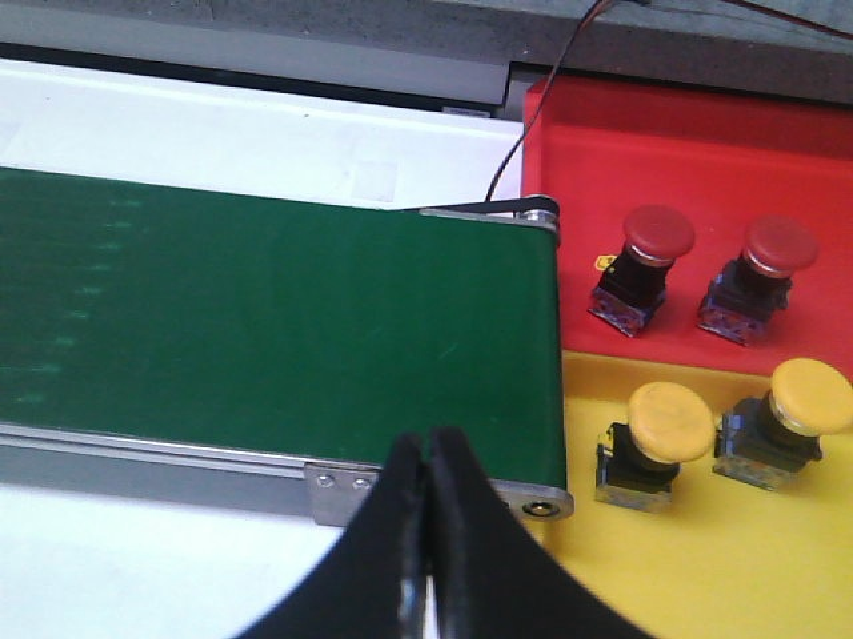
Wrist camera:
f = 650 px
- need distance the red tray seen at (615,145) to the round yellow mushroom-cap push button seen at (671,422)
Reply in plain English.
- Just about 29.3 cm.
- Planning a pinch grasp: is the round yellow mushroom-cap push button seen at (671,422) narrower than the 2 cm finger gap?
- no
